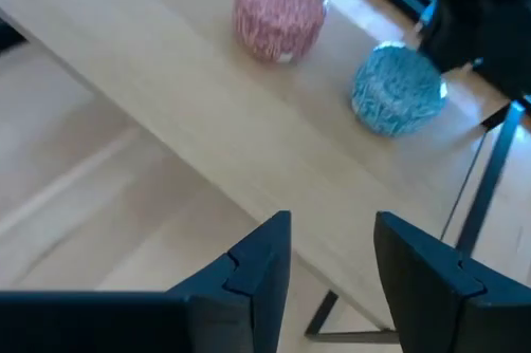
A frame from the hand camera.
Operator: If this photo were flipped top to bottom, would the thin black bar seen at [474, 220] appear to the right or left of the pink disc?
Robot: Right
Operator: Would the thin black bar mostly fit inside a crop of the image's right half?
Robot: Yes
